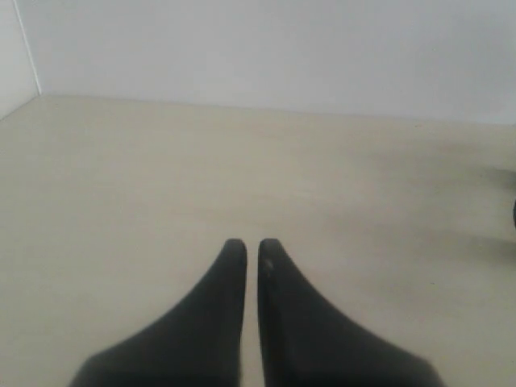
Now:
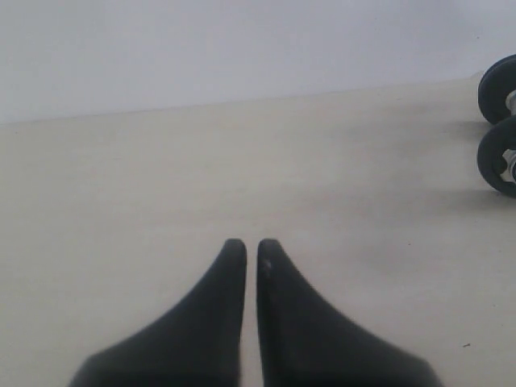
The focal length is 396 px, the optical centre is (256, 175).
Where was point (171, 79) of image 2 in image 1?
[212, 73]
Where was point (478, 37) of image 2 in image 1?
out of view
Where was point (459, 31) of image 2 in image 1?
[510, 78]
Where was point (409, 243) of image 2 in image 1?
[429, 284]
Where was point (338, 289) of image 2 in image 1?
[349, 316]
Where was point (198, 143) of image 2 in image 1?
[228, 141]
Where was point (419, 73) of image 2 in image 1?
[462, 112]
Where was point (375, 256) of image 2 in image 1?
[392, 290]
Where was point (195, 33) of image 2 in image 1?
[245, 32]
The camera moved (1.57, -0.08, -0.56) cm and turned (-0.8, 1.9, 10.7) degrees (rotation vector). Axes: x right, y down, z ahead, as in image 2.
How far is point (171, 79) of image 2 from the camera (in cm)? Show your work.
Match in image 1: (212, 73)
Lens distortion: small
Corrected for the turn = (212, 73) rotated by (0.8, -1.9, -10.7) degrees = (180, 78)
Disparity in x = 180 - 171 = 9 px, too small to triangulate
Estimated depth ≈ 63.6 cm
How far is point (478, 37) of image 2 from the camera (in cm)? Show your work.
Match in image 1: out of view, so can't triangulate
Estimated depth ≈ 62.0 cm
